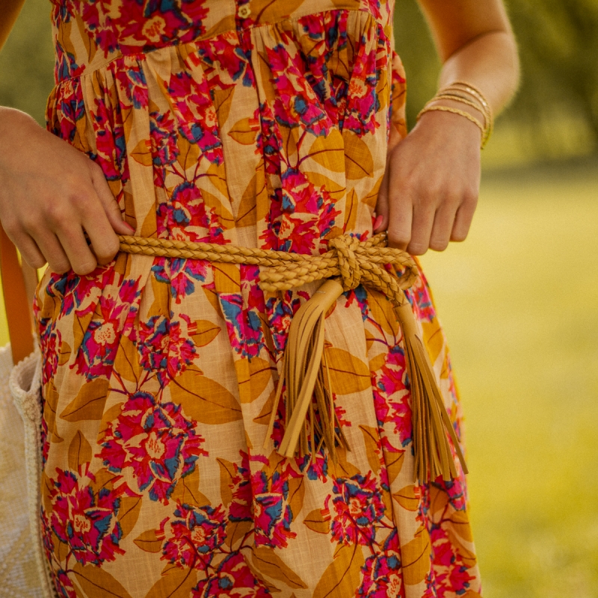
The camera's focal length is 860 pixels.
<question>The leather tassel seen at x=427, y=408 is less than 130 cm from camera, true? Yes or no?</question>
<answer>yes</answer>
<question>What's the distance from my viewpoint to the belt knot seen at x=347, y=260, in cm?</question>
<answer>It's roughly 68.6 cm from the lens.</answer>
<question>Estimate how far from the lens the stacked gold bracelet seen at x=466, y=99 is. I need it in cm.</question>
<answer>Depth: 78.8 cm.</answer>
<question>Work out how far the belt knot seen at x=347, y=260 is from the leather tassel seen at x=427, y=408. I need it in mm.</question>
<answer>Straight line: 142 mm.</answer>
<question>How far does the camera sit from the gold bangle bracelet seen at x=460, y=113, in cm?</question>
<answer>77.3 cm, roughly.</answer>
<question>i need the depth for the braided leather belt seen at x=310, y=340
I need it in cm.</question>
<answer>I'd say 68.0 cm.</answer>
